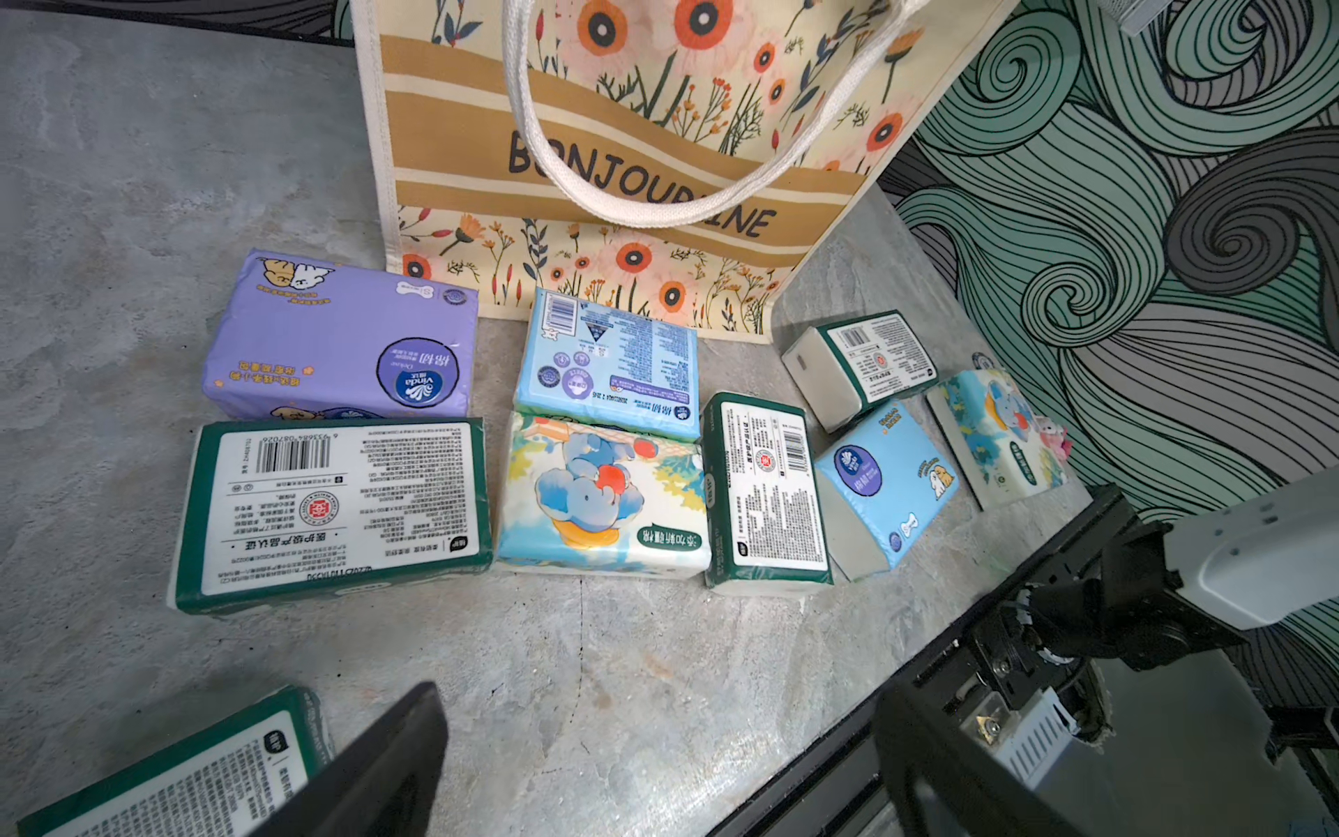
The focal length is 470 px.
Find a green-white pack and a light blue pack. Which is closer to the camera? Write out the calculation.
Green-white pack: pixel (341, 507), depth ≈ 24.7 cm
Light blue pack: pixel (611, 364), depth ≈ 34.4 cm
Compare the depths: 24.7 < 34.4
Closer: green-white pack
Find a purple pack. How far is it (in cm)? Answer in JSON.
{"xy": [337, 341], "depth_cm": 28.1}
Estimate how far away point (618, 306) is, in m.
0.433
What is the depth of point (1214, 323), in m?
0.550
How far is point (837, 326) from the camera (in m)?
0.459
